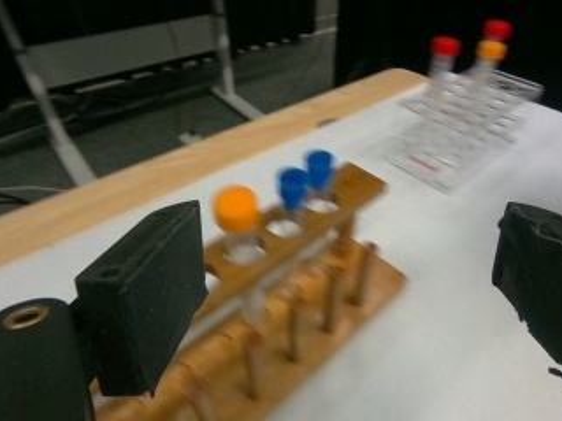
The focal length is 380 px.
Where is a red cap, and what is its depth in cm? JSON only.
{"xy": [445, 44], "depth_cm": 35.3}
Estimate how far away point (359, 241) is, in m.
0.33
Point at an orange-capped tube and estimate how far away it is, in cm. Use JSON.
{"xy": [236, 200], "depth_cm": 17.5}
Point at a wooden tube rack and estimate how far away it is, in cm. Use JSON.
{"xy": [292, 342], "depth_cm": 21.8}
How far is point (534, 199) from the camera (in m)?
0.39
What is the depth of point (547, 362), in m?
0.25
